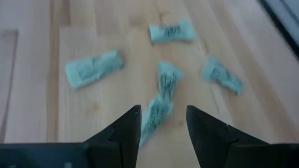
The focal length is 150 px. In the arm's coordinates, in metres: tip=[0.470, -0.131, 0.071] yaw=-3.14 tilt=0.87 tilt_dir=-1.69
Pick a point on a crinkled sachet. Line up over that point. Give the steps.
Crinkled sachet: pixel (161, 95)
Going straight down, the gripper lands at: (156, 124)
Error right in the image ≈ 0.006 m
Error up in the image ≈ 0.031 m
Image right, in the arm's axes = (cos(yaw), sin(yaw)) = (cos(-3.14), sin(-3.14)) = (-1.000, -0.002)
Image up, in the arm's axes = (-sin(yaw), cos(yaw)) = (0.002, -1.000)
Move = error right * image right + error up * image up = 0.006 * (-1.000, -0.002) + 0.031 * (0.002, -1.000) = (-0.006, -0.031) m
Target = tip + move = (0.470, -0.131) + (-0.006, -0.031) = (0.464, -0.162) m
Distance to move = sqrt((-0.006)^2 + (-0.031)^2) = 0.032 m
Lined up already (within 0.02 m)? 0.032 >= 0.02, so no
